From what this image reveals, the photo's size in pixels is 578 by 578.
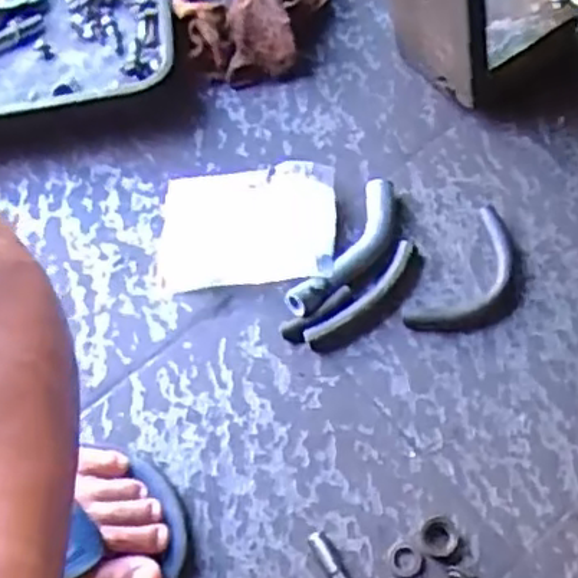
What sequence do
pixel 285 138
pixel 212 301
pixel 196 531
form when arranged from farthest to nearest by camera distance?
1. pixel 285 138
2. pixel 212 301
3. pixel 196 531

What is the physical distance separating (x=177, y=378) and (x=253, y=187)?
178 millimetres

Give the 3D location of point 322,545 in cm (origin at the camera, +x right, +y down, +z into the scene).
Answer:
(2.4, 18.1, 58.6)

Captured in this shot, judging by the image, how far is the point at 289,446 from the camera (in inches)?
24.57

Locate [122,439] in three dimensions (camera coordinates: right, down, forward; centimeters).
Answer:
(-12.7, 11.5, 64.4)

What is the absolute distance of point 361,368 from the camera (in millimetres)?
646

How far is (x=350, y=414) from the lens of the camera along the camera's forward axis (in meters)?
0.629

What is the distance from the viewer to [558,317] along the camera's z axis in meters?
0.642

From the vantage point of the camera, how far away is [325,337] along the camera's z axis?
65.3 centimetres

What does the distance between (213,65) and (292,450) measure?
385mm

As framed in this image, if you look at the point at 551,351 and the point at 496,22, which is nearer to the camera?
the point at 551,351

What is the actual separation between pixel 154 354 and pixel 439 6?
0.370 metres

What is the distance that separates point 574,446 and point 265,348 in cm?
24.8

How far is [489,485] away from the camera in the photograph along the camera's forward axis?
594 mm

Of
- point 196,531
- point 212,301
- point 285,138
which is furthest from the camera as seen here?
point 285,138

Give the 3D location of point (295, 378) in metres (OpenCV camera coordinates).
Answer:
(0.005, 0.070, 0.647)

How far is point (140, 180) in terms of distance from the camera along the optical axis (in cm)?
74.2

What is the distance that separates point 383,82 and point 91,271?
31.6 centimetres

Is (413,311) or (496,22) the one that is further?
(496,22)

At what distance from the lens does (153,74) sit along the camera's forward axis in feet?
2.494

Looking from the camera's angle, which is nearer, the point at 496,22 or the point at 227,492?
the point at 227,492

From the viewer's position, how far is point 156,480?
614 mm
